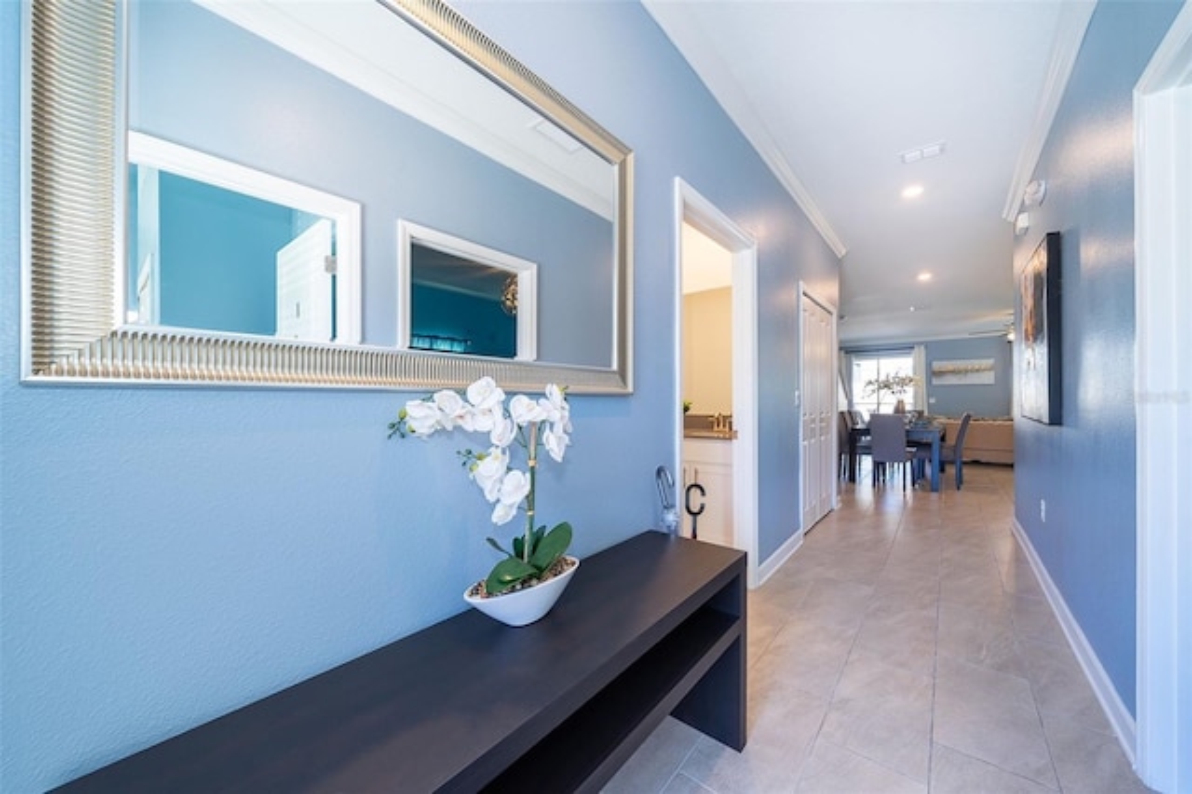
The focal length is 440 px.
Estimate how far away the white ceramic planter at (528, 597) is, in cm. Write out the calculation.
Opposite edges: (462, 598), (579, 565)
Actual size ≈ 26.5 cm
Apparent size = √((579 − 462)² + (598 − 565)²) = 122 px
Depth = focal length × actual size ÷ apparent size = 440 × 26.5 ÷ 122 = 95.6 cm
